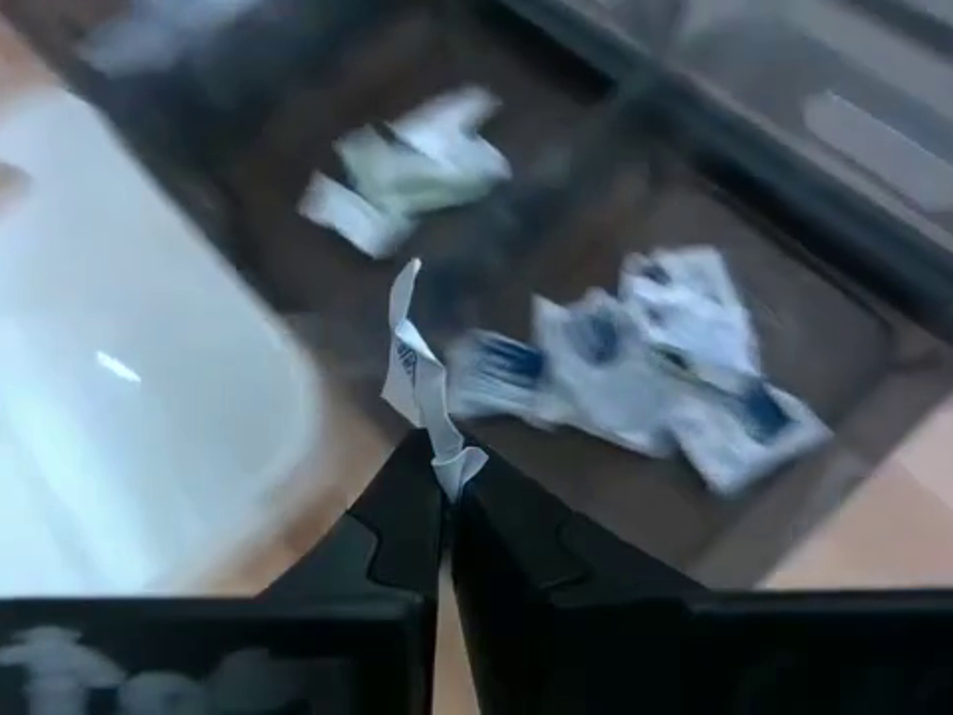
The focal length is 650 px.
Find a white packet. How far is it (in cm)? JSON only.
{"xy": [614, 396], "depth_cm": 24.0}
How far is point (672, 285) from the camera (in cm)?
26.4
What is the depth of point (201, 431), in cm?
28.4
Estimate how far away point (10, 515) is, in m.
0.25
